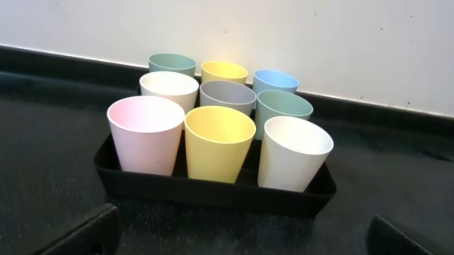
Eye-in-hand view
How much is the width of the yellow cup near (220, 127)? Answer: ~6.4 cm.
Could you tell me the width of the white cup near (293, 153)? Answer: ~6.5 cm.
Depth estimate for the pink cup near (145, 117), please. Answer: ~29.3 cm.
Before I pick it up, is the pink cup near (145, 117) wider than 16 cm? Reply YES or NO. Answer: NO.
